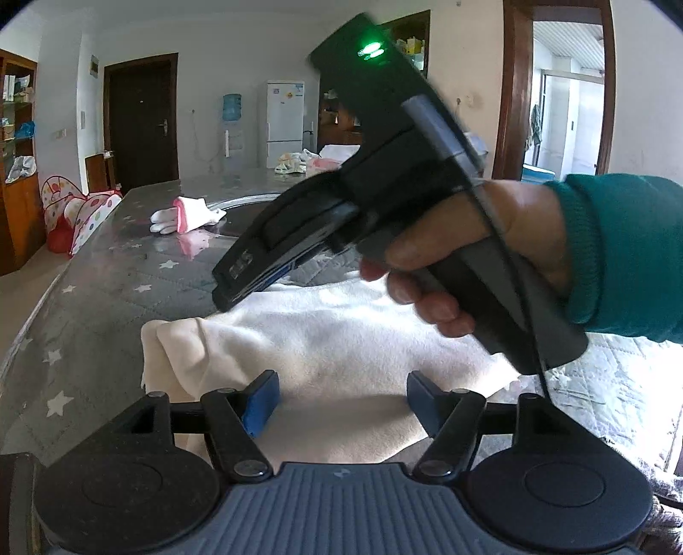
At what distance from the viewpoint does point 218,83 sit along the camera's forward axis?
325.2 cm

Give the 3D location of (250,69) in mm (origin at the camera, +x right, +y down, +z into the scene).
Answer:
(-1250, -3093, 3311)

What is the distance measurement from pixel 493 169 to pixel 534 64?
2.053 m

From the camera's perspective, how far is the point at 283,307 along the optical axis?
237mm

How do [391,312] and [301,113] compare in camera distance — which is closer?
[391,312]

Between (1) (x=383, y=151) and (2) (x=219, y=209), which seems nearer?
(1) (x=383, y=151)

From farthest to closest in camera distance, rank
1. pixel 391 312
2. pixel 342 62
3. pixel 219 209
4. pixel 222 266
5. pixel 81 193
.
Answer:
pixel 81 193 > pixel 219 209 > pixel 391 312 > pixel 222 266 > pixel 342 62

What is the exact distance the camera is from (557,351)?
126 mm

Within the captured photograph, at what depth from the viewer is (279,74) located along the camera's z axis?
348.9 cm

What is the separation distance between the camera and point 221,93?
3346mm

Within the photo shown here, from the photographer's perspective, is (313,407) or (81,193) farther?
(81,193)

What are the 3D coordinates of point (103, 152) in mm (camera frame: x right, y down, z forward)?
(-2851, -1752, 2661)

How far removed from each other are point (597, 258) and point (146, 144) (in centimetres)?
469.4

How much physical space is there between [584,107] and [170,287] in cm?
440.8

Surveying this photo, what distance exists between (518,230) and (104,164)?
4198 mm

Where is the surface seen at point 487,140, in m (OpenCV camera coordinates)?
(1.042, -1.155, 1.925)

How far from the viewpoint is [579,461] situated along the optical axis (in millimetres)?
51

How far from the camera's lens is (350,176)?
0.113 m

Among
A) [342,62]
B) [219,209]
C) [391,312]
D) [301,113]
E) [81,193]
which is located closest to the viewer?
[342,62]

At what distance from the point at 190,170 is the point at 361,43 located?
4.512m

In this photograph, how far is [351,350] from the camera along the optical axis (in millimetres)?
199

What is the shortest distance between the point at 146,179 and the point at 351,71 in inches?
181.52

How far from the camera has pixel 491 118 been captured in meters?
1.820
